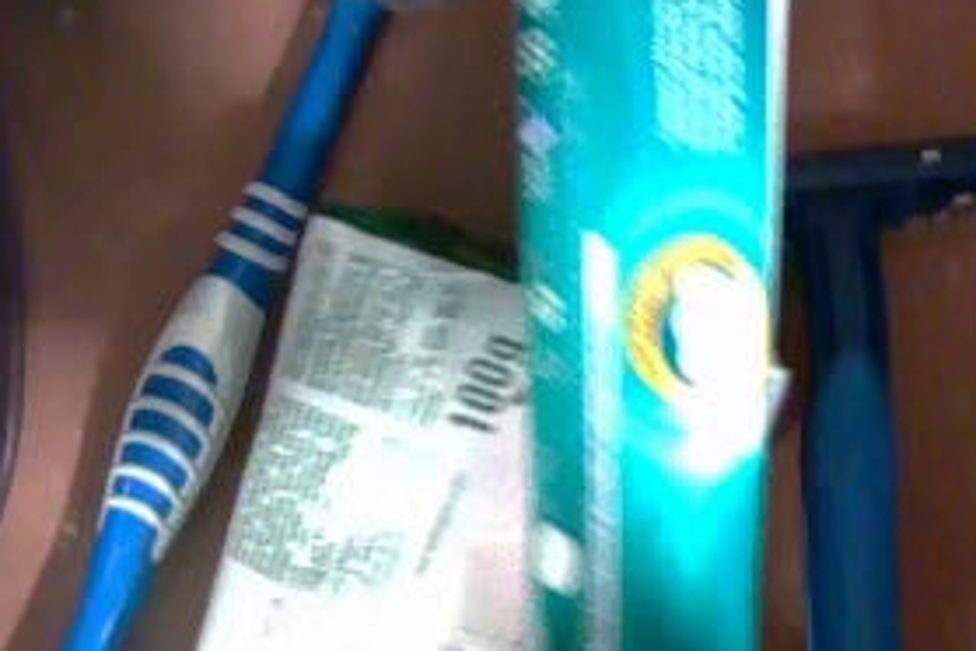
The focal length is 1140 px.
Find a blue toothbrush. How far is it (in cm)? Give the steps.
Pixel: (162, 481)
Endpoints: (112, 467), (190, 497)
Size in pixels = √((190 - 112)² + (497 - 467)²) = 84 px
True size ≈ 1.1 cm
Distance = focal length × true size / size in pixels = 1140 × 1.1 / 84 = 14.9 cm
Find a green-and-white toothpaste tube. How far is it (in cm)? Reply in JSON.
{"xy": [641, 341], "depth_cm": 7.7}
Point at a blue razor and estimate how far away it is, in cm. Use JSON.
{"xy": [851, 519], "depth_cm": 13.2}
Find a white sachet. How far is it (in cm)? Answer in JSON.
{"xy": [372, 621], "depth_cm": 12.9}
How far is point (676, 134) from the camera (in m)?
0.07
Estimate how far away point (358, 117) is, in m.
0.15
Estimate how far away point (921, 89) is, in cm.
13.7
